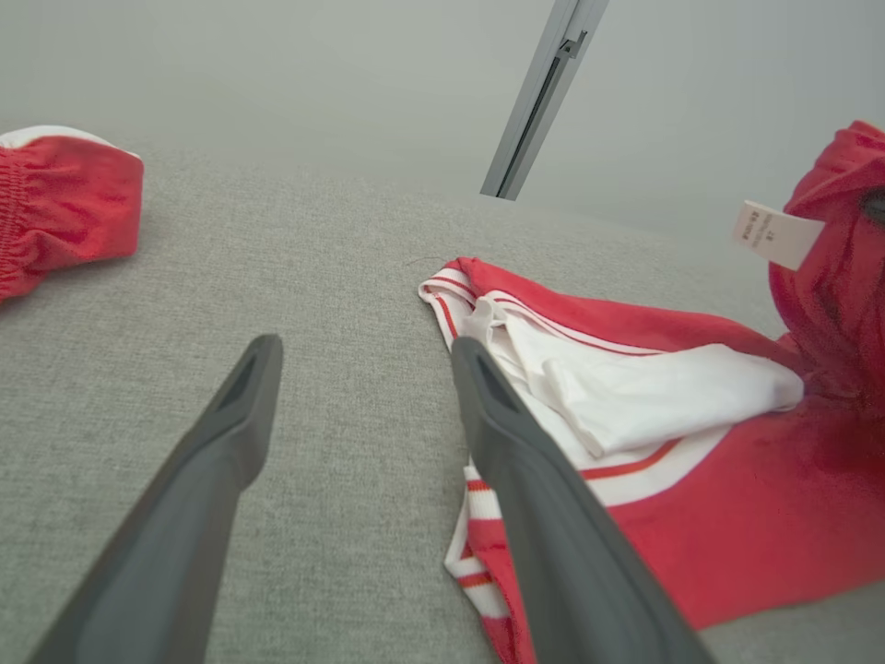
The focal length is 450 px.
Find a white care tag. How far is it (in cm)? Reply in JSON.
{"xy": [777, 235], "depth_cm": 20.5}
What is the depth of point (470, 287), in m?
0.241
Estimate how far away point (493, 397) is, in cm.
8.6
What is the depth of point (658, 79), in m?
0.636
